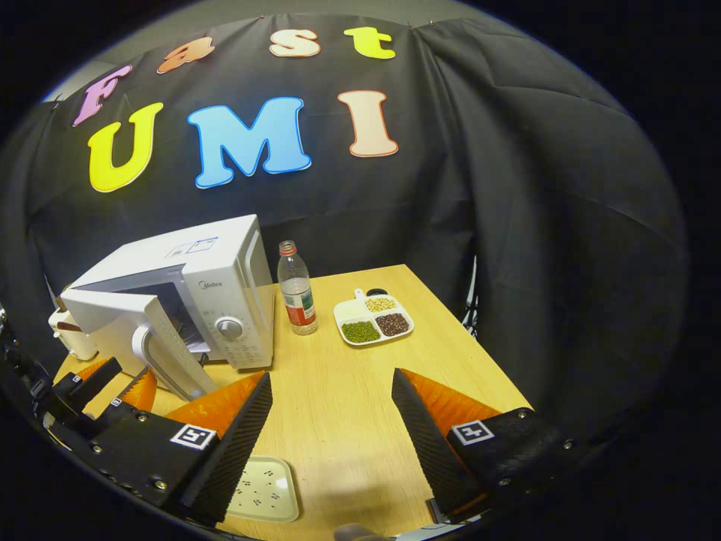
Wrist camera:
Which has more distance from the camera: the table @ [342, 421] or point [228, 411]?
the table @ [342, 421]
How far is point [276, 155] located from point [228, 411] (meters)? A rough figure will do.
0.69 meters
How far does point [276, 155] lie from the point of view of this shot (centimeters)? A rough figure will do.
58 centimeters
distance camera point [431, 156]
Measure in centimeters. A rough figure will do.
68 centimeters
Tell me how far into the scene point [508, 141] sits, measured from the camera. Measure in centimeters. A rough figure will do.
56 centimeters
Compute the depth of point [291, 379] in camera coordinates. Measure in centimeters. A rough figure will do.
37 centimeters
